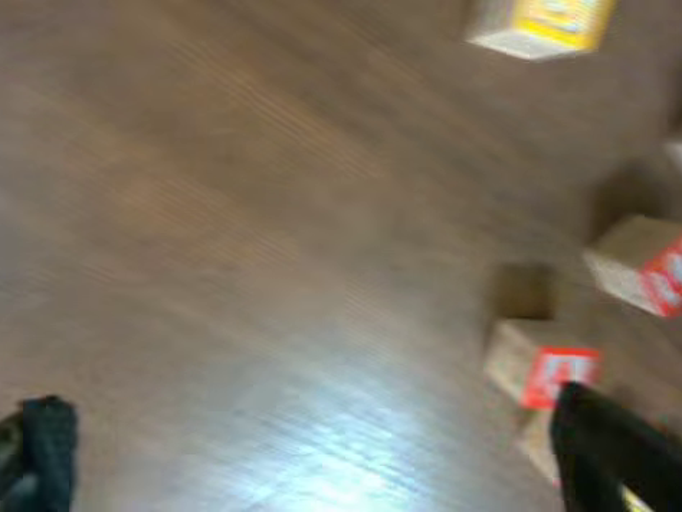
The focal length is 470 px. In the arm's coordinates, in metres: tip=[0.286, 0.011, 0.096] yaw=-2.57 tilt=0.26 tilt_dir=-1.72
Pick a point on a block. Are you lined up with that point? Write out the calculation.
Block: at (649, 259)
Spot straight below the gripper: (254, 268)
Gap right in the picture: about 0.165 m
Gap up in the picture: about 0.005 m
Picture right, in the arm's axes = (cos(yaw), sin(yaw)) = (cos(-2.57), sin(-2.57)) = (-0.841, -0.541)
Picture up, in the arm's axes = (-sin(yaw), cos(yaw)) = (0.541, -0.841)
Move = gap right * picture right + gap up * picture up = 0.165 * (-0.841, -0.541) + 0.005 * (0.541, -0.841) = (-0.136, -0.093) m
Goal = tip + move = (0.286, 0.011) + (-0.136, -0.093) = (0.150, -0.082) m
Distance to move = sqrt((-0.136)^2 + (-0.093)^2) = 0.165 m
Lined up (within 0.02 m)? 0.165 >= 0.02, so no
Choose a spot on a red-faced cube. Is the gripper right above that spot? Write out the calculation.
Red-faced cube: at (537, 360)
Spot straight below the gripper: (254, 268)
Gap right in the picture: about 0.121 m
Gap up in the picture: about -0.040 m
Picture right, in the arm's axes = (cos(yaw), sin(yaw)) = (cos(-2.57), sin(-2.57)) = (-0.841, -0.541)
Picture up, in the arm's axes = (-sin(yaw), cos(yaw)) = (0.541, -0.841)
Move = gap right * picture right + gap up * picture up = 0.121 * (-0.841, -0.541) + (-0.040) * (0.541, -0.841) = (-0.123, -0.032) m
Goal = tip + move = (0.286, 0.011) + (-0.123, -0.032) = (0.163, -0.021) m
Distance to move = sqrt((-0.123)^2 + (-0.032)^2) = 0.127 m
Lined up (within 0.02 m)? 0.127 >= 0.02, so no
